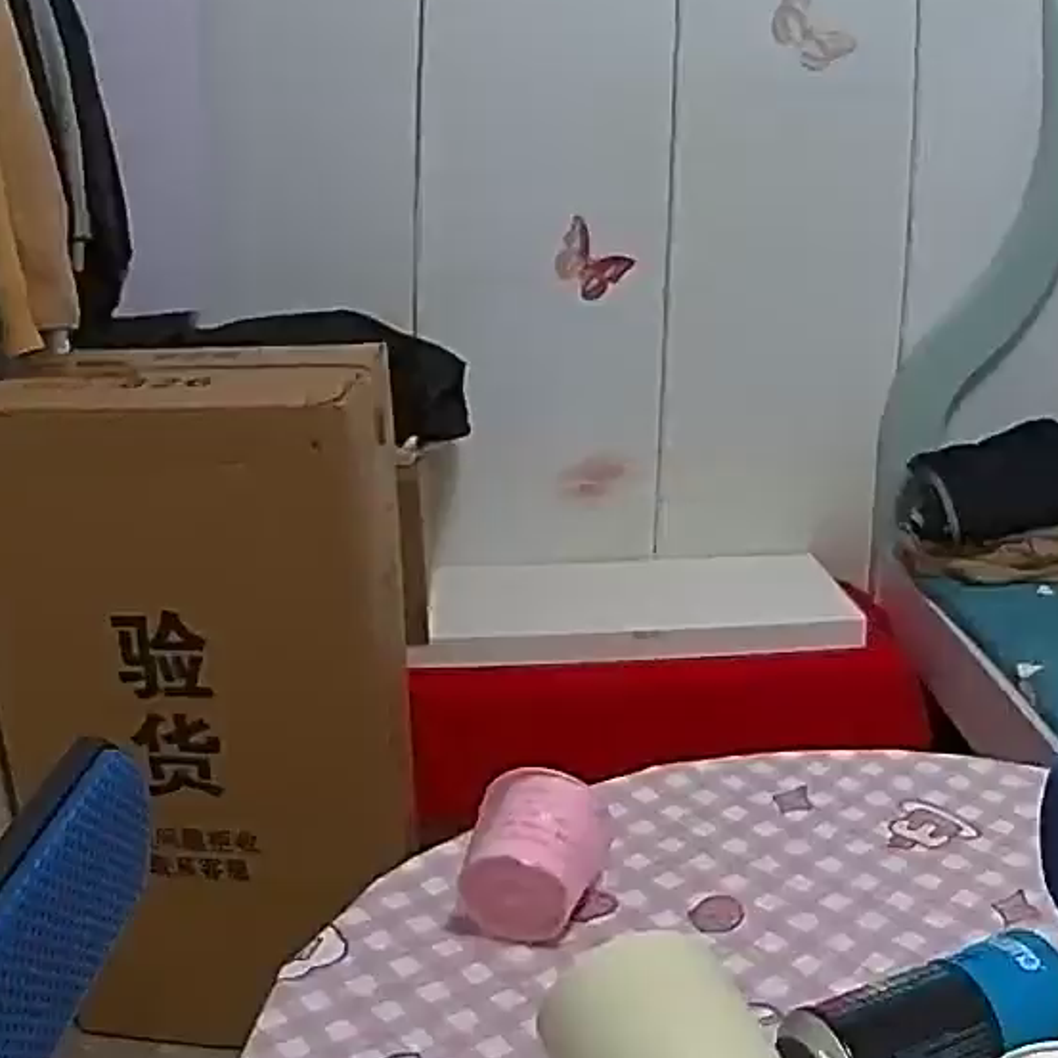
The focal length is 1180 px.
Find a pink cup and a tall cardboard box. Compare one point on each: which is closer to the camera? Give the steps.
Pink cup: at (532, 856), depth ≈ 50.5 cm
Tall cardboard box: at (194, 645), depth ≈ 112.9 cm
Depths: 50.5 < 112.9
Closer: pink cup
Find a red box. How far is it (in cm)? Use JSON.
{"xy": [672, 703], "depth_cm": 153.5}
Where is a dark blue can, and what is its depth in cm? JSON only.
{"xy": [930, 1037], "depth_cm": 36.4}
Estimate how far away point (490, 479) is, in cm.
184.5
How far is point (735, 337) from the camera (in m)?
1.835
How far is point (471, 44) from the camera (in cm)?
169.6
